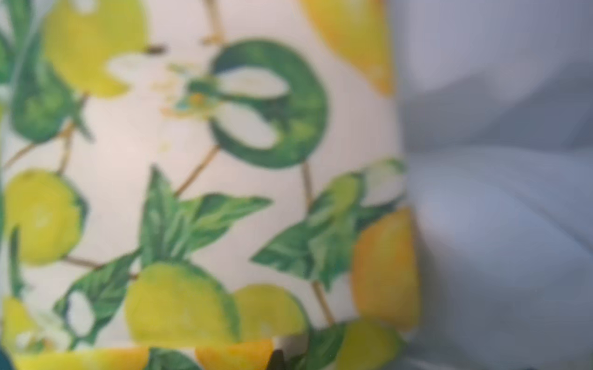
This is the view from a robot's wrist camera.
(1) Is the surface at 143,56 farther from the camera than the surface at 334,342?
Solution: No.
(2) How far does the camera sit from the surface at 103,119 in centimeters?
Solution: Approximately 6.6 centimetres.
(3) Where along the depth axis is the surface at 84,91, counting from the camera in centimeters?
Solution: Approximately 6.6 centimetres.
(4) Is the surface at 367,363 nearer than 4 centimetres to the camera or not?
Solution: No.
